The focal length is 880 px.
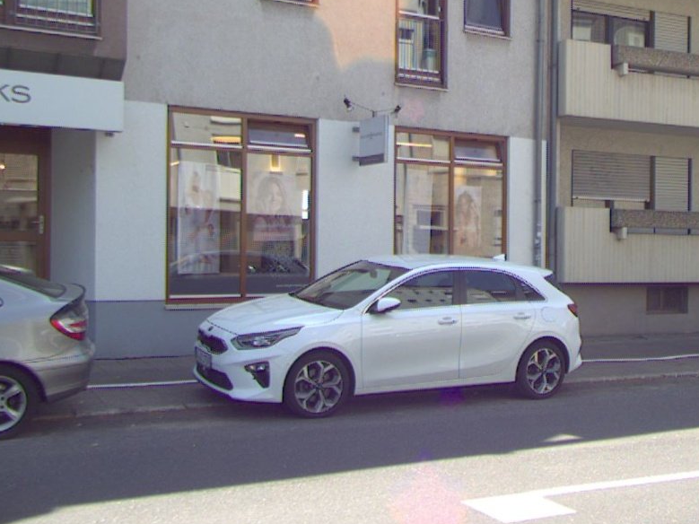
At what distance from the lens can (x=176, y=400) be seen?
885 cm

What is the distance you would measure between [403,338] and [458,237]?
240 inches

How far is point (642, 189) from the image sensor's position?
17088 millimetres

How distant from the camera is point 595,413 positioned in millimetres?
8342

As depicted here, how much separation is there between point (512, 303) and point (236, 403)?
10.0 ft

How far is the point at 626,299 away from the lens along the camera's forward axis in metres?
15.7

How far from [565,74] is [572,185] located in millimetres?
2529

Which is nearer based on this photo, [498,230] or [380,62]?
[380,62]

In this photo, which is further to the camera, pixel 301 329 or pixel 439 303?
pixel 439 303

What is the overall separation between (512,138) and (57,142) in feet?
23.3

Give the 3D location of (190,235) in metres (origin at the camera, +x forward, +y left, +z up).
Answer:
(12.56, 2.18, 0.36)

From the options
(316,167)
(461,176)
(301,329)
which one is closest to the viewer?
(301,329)

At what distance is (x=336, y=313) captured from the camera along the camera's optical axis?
8.54 metres

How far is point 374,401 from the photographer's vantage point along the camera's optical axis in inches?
360

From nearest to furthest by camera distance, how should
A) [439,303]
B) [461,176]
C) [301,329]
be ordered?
[301,329] < [439,303] < [461,176]

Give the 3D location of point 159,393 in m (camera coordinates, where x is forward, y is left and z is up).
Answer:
(9.36, 1.93, -1.30)

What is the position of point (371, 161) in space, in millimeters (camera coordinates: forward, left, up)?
(12995, -346, 1427)

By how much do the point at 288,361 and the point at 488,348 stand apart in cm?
224

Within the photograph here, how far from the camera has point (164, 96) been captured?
12.1m

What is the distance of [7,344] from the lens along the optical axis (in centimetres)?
436

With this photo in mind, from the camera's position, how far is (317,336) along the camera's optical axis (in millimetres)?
8395

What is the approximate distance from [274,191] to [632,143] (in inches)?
307

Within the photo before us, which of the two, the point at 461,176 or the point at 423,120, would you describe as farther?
the point at 461,176
